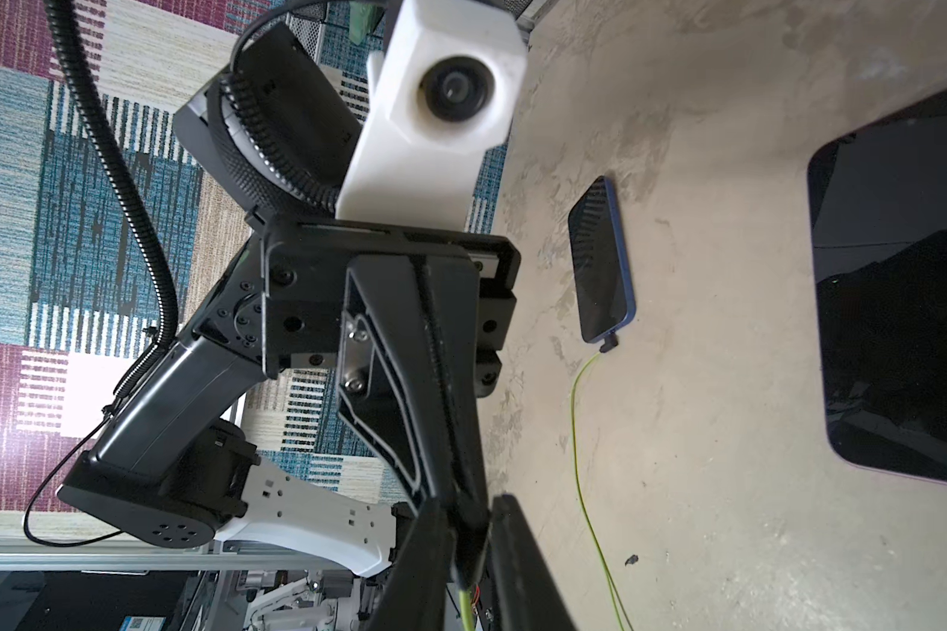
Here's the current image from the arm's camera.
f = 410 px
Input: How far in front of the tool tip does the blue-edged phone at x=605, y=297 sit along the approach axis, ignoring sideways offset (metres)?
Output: 0.276 m
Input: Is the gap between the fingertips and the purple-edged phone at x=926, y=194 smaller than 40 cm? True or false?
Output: true
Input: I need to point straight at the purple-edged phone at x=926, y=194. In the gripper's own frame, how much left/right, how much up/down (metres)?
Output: right by 0.193 m / up by 0.046 m
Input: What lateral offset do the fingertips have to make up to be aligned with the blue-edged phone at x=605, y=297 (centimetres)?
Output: right by 12.5 cm
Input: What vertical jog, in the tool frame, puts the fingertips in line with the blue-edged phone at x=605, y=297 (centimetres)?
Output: down by 8.5 cm
